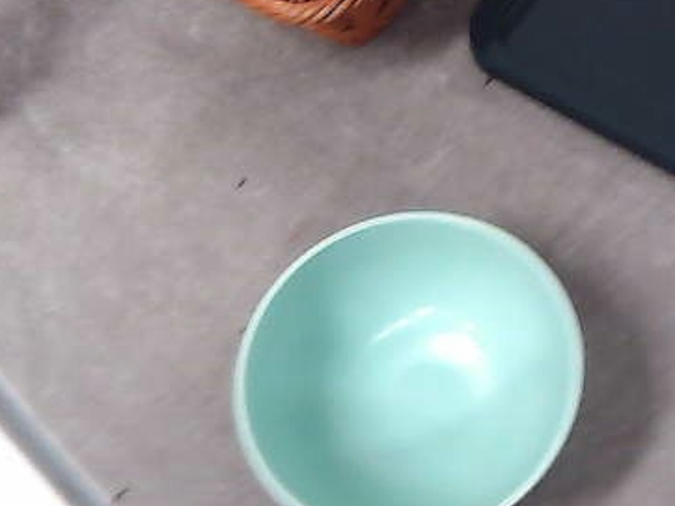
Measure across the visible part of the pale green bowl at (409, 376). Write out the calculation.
Actual size ≈ 12.8 cm
Edge pixels: (272, 493), (545, 265)
Apparent size = √((545 - 272)² + (493 - 265)²) = 356 px
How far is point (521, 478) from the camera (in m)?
0.284
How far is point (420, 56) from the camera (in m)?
0.396
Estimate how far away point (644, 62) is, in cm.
35.1
